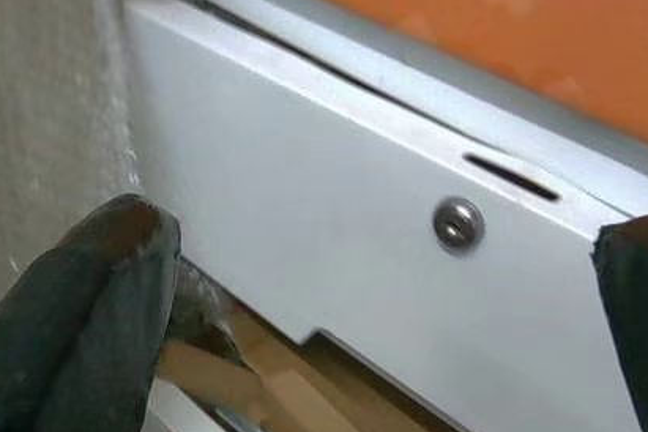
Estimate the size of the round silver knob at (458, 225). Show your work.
Actual size ≈ 2.0 cm
Edges: (440, 203), (474, 245)
Size in pixels = sqrt((474 - 440)^2 + (245 - 203)^2) = 54 px
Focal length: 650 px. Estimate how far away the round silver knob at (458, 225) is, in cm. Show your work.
Depth = focal length * actual size / size in pixels = 650 * 2.0 / 54 = 24.1 cm
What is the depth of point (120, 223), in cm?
8.4
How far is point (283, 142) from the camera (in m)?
0.282
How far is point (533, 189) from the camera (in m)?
0.227
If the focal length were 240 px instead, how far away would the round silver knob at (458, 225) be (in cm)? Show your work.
Depth = focal length * actual size / size in pixels = 240 * 2.0 / 54 = 8.9 cm
